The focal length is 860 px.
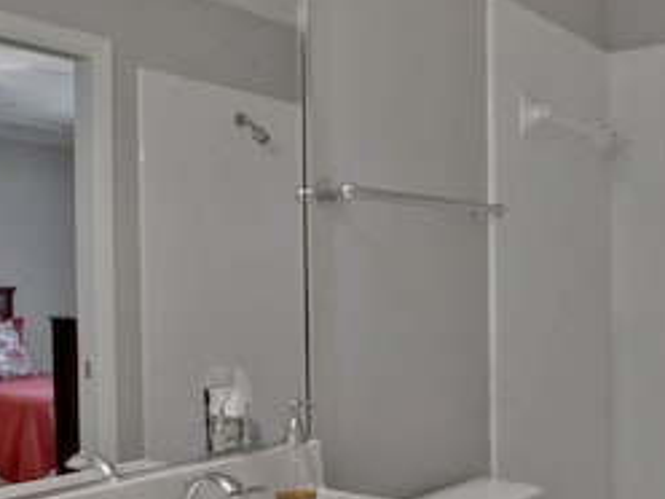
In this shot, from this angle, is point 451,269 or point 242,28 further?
point 451,269

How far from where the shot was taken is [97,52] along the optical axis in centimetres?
156

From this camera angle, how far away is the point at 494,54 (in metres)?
2.39

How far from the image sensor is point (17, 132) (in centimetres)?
141

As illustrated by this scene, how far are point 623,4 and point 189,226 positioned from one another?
6.77 ft

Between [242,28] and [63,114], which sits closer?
[63,114]

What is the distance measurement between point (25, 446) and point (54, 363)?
0.14 m

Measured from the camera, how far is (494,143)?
238 centimetres

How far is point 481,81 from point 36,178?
4.31ft

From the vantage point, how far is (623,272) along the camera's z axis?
2.89 metres

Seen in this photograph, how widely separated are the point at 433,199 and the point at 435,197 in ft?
0.18

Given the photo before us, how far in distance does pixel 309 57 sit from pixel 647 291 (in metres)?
1.56

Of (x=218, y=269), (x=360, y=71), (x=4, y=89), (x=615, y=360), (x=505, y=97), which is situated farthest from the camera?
(x=615, y=360)

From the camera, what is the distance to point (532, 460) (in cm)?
246

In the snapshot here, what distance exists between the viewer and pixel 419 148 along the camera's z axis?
2.15 metres

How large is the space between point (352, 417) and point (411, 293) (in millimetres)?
355

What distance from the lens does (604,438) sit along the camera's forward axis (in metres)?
2.82

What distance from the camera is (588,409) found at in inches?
108

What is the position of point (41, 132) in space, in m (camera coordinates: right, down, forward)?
(-0.44, -0.18, 1.45)

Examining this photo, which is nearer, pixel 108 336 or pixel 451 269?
pixel 108 336

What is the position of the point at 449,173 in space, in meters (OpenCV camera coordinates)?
(0.31, -0.20, 2.24)

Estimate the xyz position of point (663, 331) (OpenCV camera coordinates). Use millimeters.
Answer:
(1133, 278, 2785)

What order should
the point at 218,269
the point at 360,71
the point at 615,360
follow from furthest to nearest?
the point at 615,360 → the point at 360,71 → the point at 218,269
